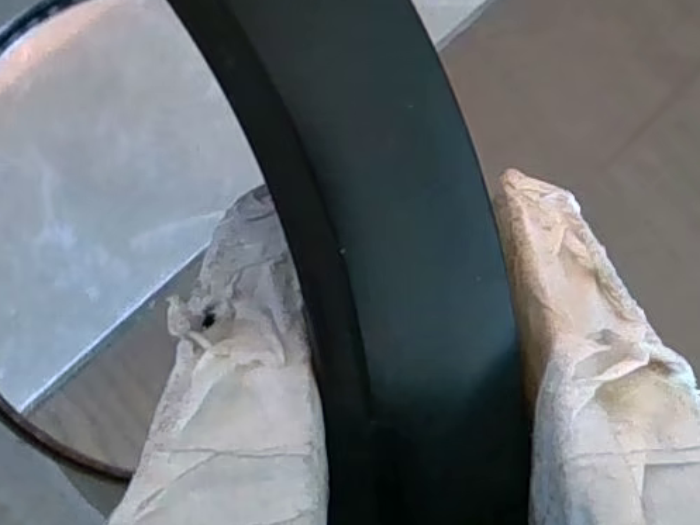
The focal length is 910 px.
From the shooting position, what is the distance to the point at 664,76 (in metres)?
0.656

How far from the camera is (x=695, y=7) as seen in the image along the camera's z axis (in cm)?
67.8

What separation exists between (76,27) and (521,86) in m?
0.292

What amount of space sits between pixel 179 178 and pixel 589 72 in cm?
29.8

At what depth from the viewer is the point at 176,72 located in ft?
1.793

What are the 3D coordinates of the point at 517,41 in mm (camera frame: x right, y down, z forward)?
(114, -151, 628)

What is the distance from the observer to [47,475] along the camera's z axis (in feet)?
1.585

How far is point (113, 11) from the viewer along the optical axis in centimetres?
54.5

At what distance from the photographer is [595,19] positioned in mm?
650

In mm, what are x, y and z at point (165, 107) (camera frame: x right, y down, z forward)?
(-111, -92, 543)

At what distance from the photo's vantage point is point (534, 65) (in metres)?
0.628

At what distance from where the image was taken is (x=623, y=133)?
63.5cm

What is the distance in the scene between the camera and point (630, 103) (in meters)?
0.643

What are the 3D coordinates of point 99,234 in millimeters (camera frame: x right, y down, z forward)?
(-144, -16, 518)
